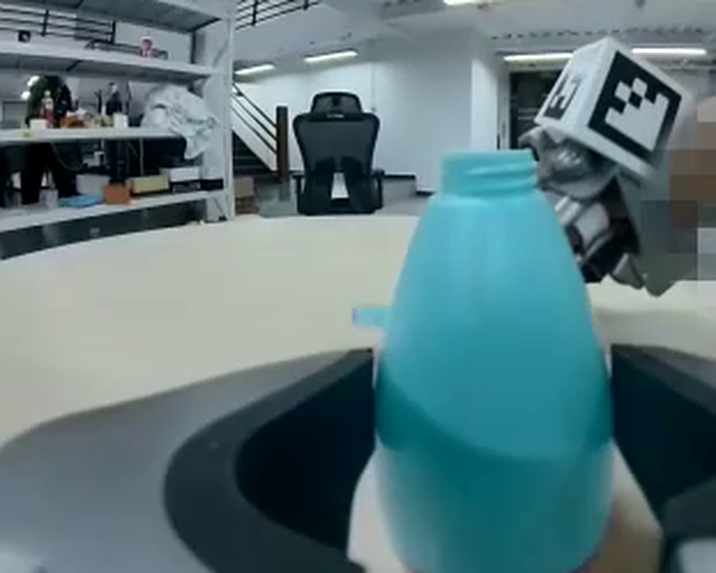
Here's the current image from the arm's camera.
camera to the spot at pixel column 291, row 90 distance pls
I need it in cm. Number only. 594
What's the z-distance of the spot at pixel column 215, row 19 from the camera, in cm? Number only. 215
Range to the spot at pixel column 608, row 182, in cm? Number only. 15
